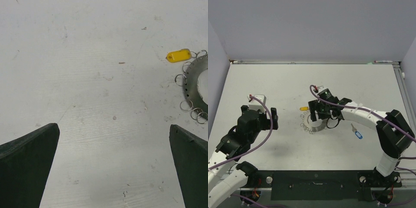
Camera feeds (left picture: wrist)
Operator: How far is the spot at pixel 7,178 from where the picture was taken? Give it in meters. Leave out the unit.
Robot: 0.087
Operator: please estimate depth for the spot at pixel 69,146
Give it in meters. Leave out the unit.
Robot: 0.332
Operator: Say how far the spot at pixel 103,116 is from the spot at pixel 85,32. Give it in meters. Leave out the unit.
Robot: 0.177
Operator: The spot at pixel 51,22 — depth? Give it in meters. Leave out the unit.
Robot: 0.393
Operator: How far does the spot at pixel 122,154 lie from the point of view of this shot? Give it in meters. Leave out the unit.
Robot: 0.325
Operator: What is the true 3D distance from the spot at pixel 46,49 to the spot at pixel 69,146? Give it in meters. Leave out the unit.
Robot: 0.194
